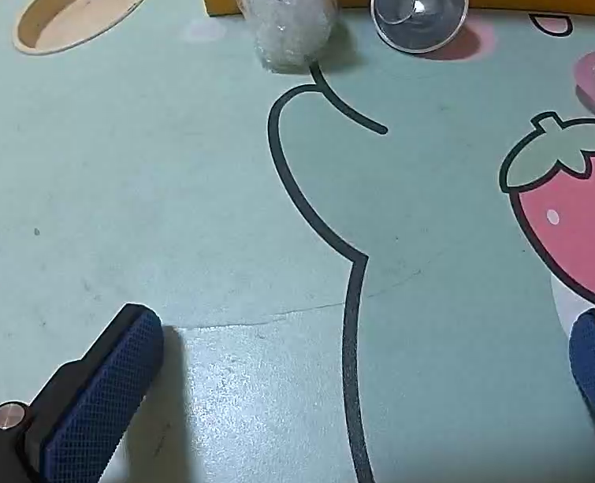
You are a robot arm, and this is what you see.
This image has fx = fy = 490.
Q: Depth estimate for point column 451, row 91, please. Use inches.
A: About 5.9 inches
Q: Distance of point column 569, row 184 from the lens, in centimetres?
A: About 12.8 centimetres
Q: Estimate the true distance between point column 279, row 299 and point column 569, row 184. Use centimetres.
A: About 9.1 centimetres
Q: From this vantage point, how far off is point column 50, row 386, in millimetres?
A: About 83 millimetres
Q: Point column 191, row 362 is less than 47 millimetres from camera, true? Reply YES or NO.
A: NO
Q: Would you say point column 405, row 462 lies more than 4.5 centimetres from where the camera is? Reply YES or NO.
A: YES
